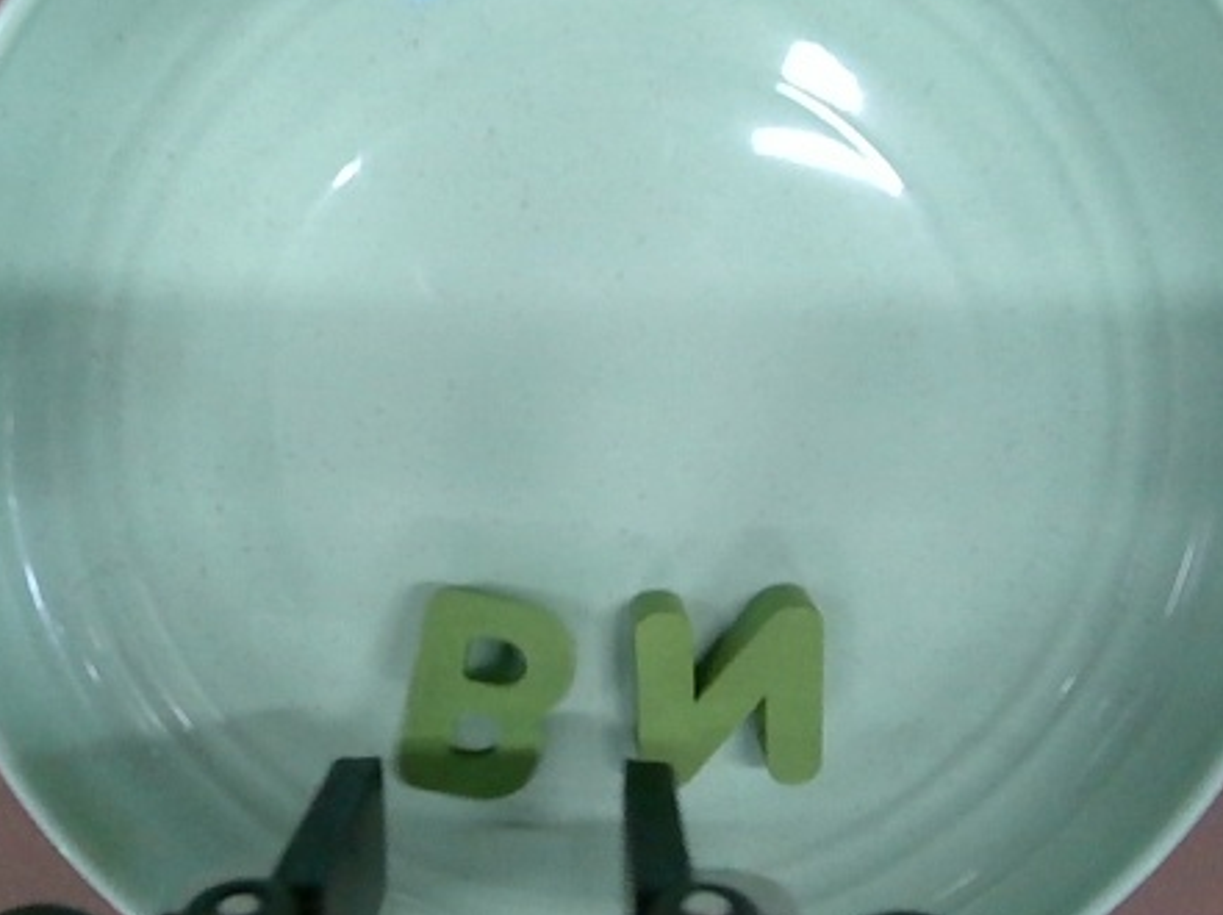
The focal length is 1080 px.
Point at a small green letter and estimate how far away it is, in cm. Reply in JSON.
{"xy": [497, 658], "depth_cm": 17.3}
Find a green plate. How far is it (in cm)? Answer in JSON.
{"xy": [578, 195], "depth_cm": 15.8}
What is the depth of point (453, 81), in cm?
15.3
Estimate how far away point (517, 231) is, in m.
0.159
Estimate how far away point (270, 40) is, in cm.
14.9
